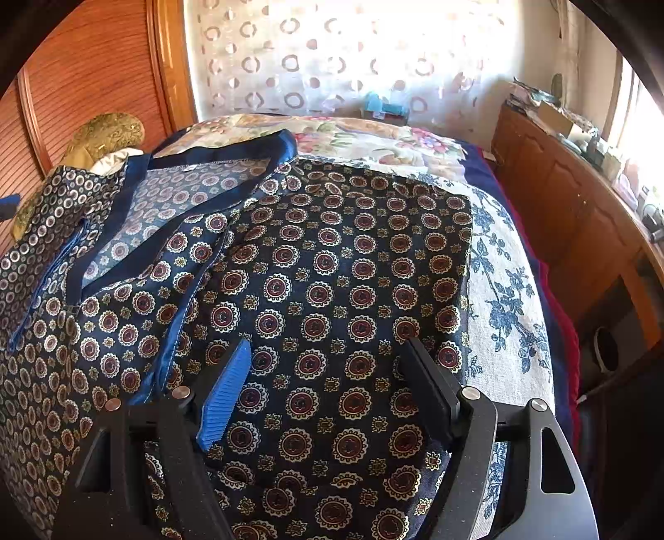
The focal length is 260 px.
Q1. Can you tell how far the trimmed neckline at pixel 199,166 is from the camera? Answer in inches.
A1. 9.7 in from the camera.

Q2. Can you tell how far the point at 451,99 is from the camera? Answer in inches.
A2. 52.6 in from the camera.

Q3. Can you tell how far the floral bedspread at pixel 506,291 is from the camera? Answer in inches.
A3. 5.6 in from the camera.

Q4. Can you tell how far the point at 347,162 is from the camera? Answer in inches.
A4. 9.1 in from the camera.

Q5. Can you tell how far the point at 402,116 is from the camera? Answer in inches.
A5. 56.4 in from the camera.

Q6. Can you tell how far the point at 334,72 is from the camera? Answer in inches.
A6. 55.2 in from the camera.

